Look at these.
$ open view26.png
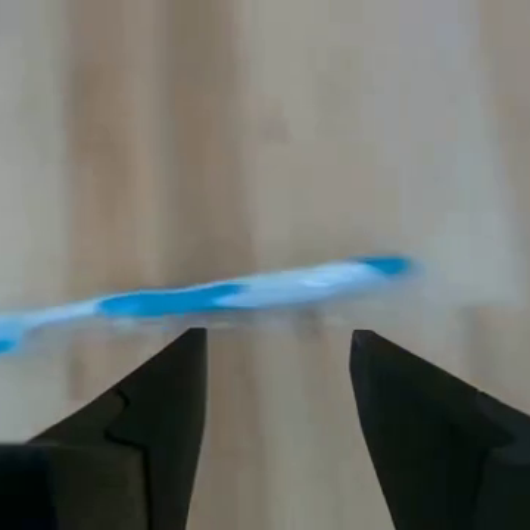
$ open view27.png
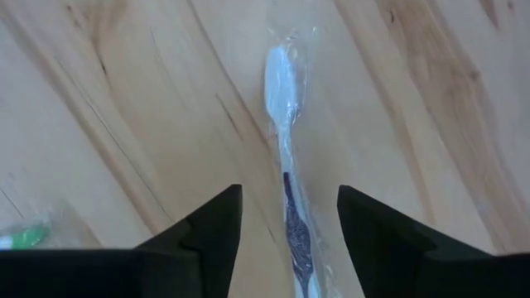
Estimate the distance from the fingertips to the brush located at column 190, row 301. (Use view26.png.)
8.8 cm

